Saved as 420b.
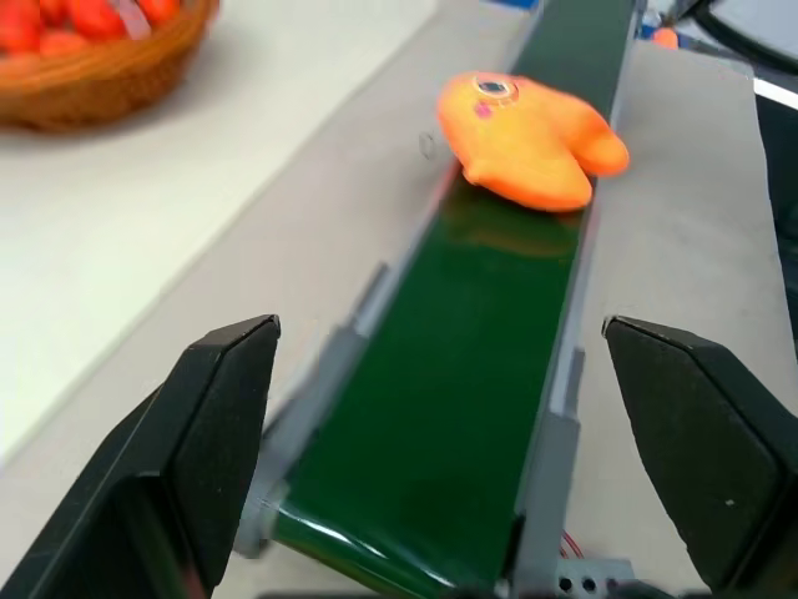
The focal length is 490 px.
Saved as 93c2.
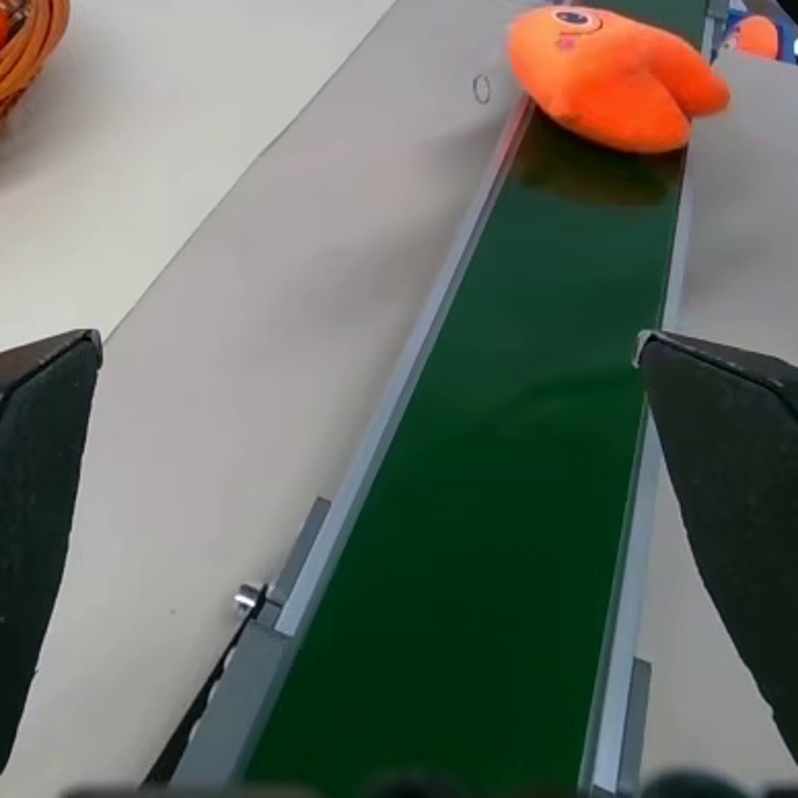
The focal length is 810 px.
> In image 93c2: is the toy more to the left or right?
Right.
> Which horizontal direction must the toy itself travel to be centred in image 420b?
Left.
